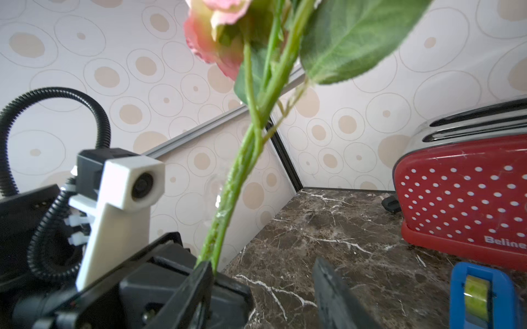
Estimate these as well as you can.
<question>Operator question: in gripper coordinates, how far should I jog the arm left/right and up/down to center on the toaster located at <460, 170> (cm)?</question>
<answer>right: 27.9, down: 3.8</answer>
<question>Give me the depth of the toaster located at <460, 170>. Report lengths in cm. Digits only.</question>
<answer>26.2</answer>
